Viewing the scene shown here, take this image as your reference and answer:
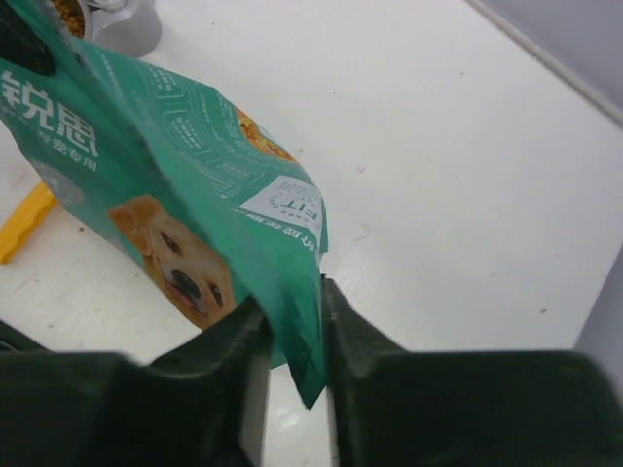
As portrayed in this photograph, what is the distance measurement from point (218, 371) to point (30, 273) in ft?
1.514

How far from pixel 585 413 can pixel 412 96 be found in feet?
1.814

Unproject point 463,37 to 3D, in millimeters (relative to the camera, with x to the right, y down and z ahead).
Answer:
(220, -291, 556)

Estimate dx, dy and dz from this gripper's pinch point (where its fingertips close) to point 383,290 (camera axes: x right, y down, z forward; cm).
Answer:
(9.5, 5.1, 34.5)

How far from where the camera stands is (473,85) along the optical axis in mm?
551

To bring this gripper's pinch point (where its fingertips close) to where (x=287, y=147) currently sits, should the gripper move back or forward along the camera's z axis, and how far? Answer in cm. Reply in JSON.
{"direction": "forward", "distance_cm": 34.1}

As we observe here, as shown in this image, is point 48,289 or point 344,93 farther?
point 344,93

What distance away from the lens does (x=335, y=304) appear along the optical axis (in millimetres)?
116

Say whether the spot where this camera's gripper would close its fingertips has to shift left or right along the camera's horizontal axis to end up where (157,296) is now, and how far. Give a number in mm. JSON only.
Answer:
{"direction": "left", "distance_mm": 177}

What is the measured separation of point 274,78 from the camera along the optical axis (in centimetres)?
49.6

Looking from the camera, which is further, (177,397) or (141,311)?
(141,311)

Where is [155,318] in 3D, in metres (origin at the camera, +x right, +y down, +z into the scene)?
(-0.184, 0.096, 0.440)

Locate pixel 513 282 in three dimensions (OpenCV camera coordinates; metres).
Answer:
(0.278, 0.066, 0.530)

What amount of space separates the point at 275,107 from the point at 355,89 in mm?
113

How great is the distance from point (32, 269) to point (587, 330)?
0.731 meters

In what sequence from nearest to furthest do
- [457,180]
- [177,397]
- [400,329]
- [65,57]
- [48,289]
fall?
[177,397] → [65,57] → [48,289] → [400,329] → [457,180]

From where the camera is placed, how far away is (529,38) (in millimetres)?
573

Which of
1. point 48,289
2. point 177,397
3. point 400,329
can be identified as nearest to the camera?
point 177,397

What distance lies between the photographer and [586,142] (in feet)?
1.897

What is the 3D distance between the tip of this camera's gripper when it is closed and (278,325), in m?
0.027

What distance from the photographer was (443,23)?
55.2 cm

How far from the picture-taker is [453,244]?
1.702 feet

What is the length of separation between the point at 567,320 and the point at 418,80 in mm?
402

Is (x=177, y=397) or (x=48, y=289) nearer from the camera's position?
(x=177, y=397)

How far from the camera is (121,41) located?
43.8cm

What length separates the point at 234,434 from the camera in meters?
0.080

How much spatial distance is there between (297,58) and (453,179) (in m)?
0.267
